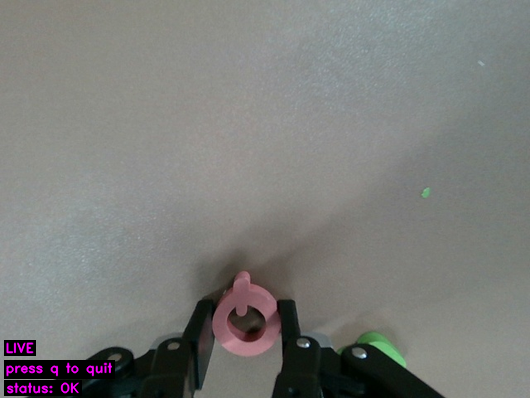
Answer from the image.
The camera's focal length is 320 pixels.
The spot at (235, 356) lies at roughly 0.164 m from the camera.
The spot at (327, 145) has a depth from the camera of 0.149 m.
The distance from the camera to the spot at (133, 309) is 0.161 m.
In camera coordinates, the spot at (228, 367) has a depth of 0.164 m.
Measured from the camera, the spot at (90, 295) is 0.161 m away.
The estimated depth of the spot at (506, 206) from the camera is 0.151 m.
